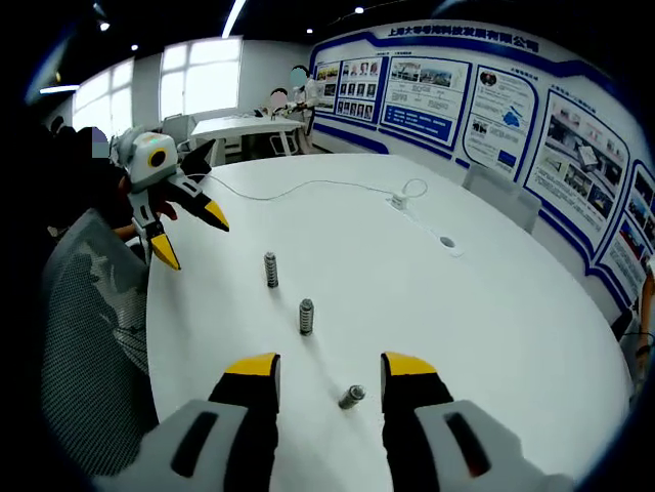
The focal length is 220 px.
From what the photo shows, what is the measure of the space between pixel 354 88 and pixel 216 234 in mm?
3509

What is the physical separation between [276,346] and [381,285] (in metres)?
0.183

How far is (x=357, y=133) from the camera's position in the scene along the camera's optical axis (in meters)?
3.024

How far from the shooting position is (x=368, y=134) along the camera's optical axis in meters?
2.830

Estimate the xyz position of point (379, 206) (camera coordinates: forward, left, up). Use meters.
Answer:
(0.546, -0.124, 0.120)

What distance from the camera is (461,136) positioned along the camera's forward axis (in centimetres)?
166.6

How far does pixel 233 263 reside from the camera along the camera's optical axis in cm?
32.7

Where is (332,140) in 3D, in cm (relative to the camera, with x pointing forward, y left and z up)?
(364.9, -1.1, 208.0)

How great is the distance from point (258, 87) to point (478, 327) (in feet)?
15.951

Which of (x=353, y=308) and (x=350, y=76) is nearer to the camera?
(x=353, y=308)

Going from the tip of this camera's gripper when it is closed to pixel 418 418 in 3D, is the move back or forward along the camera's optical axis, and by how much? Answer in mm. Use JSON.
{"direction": "back", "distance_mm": 74}

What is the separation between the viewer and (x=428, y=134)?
200.1cm

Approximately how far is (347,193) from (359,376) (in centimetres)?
48.3

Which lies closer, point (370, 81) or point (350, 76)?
point (370, 81)

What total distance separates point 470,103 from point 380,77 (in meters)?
1.429

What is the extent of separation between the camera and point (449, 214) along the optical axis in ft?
1.924

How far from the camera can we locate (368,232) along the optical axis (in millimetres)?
444

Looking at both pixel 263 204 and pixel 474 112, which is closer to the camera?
pixel 263 204

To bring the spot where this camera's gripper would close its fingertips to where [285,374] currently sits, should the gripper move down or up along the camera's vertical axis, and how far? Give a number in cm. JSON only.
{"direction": "down", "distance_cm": 7.2}

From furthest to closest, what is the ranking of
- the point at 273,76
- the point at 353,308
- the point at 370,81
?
1. the point at 273,76
2. the point at 370,81
3. the point at 353,308

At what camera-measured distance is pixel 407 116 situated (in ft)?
6.988

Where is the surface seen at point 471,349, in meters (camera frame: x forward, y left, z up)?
(0.245, -0.205, -0.141)

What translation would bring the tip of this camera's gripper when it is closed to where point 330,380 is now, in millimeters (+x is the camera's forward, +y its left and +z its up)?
(82, 6, -78)

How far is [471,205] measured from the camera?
704 mm

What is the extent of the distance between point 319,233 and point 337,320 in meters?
0.197

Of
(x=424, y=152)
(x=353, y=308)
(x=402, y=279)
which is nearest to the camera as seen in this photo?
(x=353, y=308)

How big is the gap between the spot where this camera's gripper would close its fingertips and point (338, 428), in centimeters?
12.1
